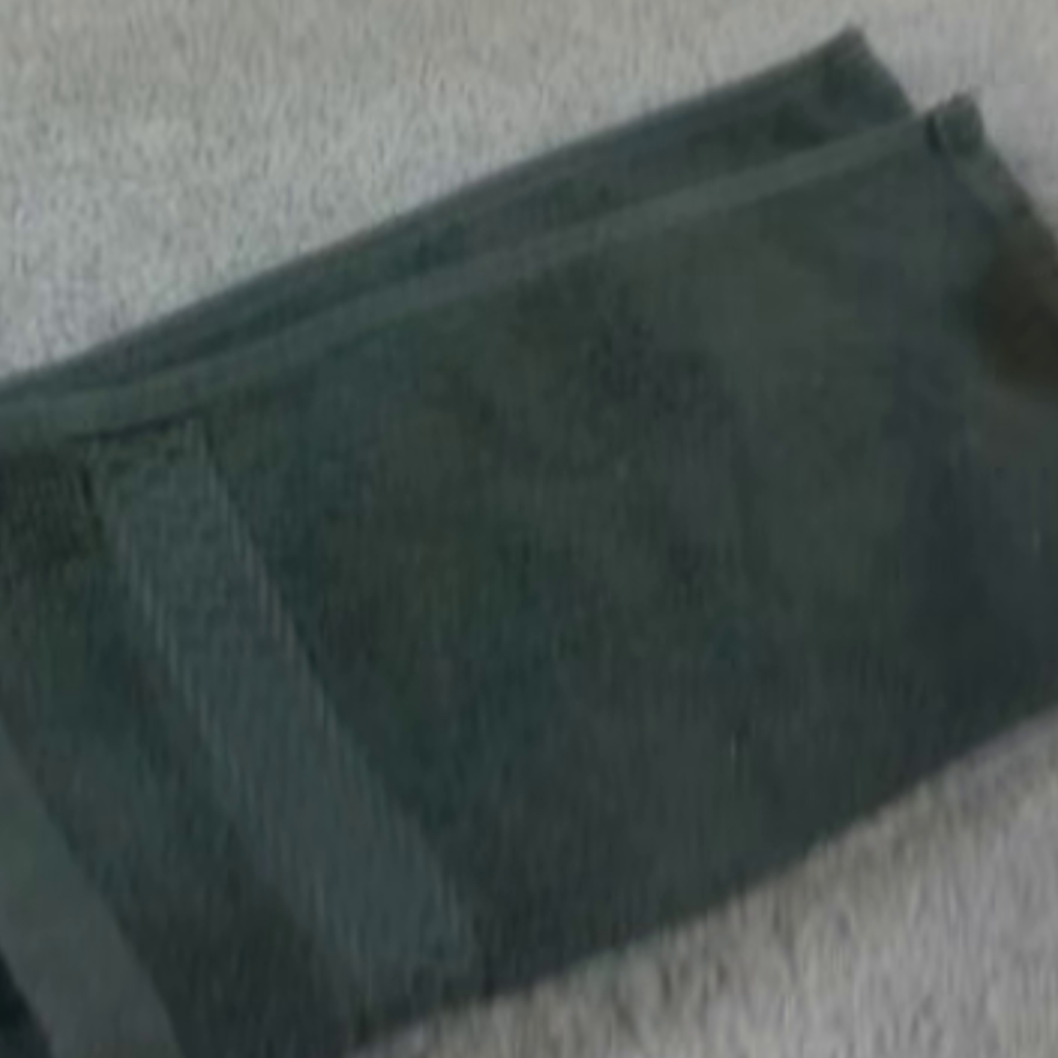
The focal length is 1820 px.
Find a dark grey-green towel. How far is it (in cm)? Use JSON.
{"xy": [289, 672], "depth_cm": 30.5}
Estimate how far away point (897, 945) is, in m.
0.327
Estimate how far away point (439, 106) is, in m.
0.360
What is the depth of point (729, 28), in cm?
38.8
